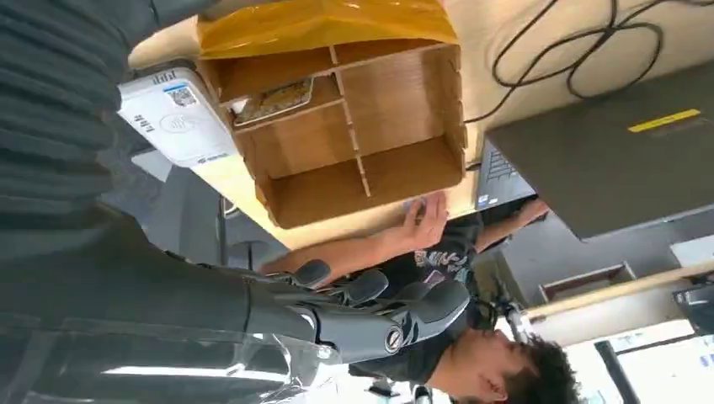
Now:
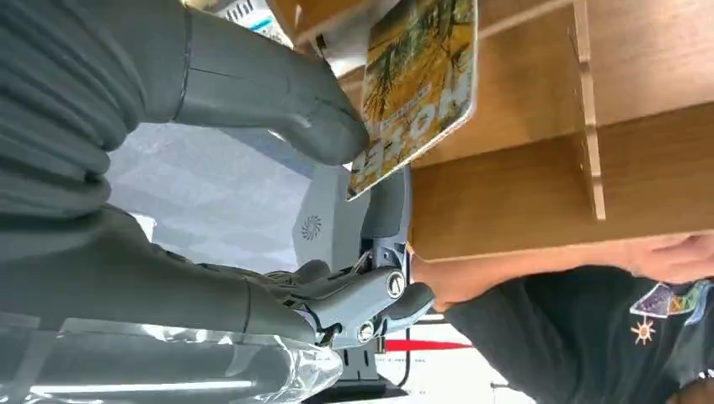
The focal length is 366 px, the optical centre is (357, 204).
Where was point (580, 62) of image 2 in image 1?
[348, 124]
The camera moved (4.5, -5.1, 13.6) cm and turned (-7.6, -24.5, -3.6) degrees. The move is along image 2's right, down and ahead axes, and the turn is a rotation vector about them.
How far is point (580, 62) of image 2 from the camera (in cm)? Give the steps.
Match in image 1: (348, 124)
Lens distortion: small
Without the rotation = (348, 124) rotated by (7.6, 24.5, 3.6) degrees = (524, 65)
Shift in x = 524 - 580 = -56 px
Pixels from centre = 524 - 357 = 167 px
Depth = (focal length × move right - pixels from centre × move ahead) / shift = (366 × 4.5 - 167 × 13.6) / (-56) = (1647 - 2271.2) / (-56) = -624.2 / (-56) = 11.1 cm
